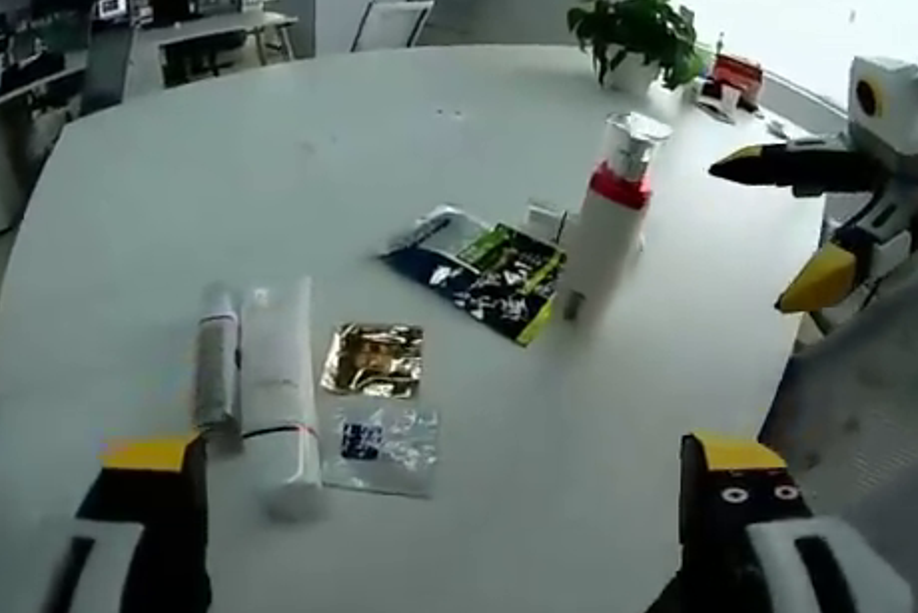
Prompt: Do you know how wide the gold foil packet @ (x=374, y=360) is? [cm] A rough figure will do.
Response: 6 centimeters.

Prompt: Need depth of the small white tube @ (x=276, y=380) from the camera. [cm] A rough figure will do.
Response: 22 centimeters.

